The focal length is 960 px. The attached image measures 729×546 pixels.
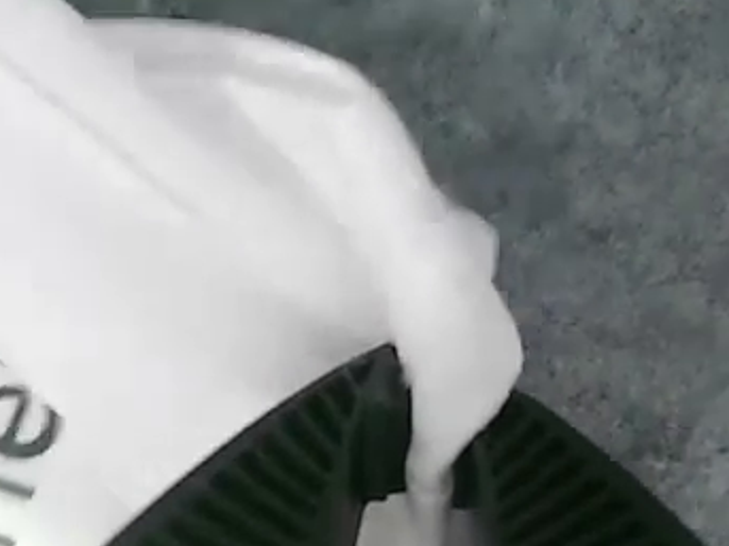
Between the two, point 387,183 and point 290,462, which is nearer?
point 290,462

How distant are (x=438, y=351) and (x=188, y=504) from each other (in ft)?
0.13

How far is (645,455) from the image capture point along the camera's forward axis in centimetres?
20.1

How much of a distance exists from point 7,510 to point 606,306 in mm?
114

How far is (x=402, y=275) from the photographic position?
5.41 inches

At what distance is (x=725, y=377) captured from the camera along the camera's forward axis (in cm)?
20.3

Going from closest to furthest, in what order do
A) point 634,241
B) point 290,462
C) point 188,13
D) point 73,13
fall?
point 290,462 → point 73,13 → point 188,13 → point 634,241

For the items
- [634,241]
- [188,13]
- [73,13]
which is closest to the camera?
[73,13]

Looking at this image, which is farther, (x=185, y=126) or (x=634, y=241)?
(x=634, y=241)

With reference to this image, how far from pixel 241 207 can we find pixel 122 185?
0.66 inches

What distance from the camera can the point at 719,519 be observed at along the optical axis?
207 millimetres

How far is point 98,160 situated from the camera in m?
0.14

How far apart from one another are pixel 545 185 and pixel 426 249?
0.06 meters

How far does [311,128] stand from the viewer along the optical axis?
0.460ft

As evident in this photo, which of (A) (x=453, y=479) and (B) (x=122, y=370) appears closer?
(A) (x=453, y=479)

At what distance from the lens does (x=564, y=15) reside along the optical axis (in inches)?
7.20

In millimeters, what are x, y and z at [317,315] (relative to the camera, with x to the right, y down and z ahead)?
(-7, 6, 149)

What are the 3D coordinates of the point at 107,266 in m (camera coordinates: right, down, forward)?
(-0.037, -0.001, 0.147)

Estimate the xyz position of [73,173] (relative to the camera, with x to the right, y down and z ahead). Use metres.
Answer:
(-0.041, -0.014, 0.143)

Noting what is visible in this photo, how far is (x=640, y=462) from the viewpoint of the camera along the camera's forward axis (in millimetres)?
201

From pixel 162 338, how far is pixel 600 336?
91mm

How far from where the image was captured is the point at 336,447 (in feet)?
0.38

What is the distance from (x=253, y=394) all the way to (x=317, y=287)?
2.0 cm
